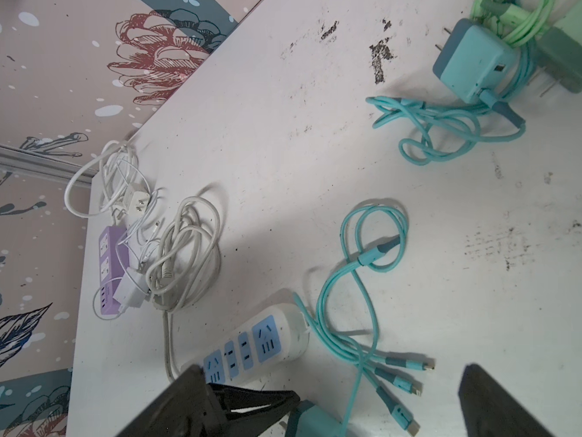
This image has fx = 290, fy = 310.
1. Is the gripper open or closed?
The gripper is open, with its dark fingers spread apart at the bottom of the view.
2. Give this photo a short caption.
Charging cables and power strips on a white surface
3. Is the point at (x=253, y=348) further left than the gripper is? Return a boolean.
true
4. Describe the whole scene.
A worn white surface with dark scuff marks holds teal charging cables, some chargers, and a white power strip with blue socket panels. To the left are tangled white cords and a purple power strip, next to a wall covering with flower and leaf patterns. Dark gripper parts show along the bottom edge.
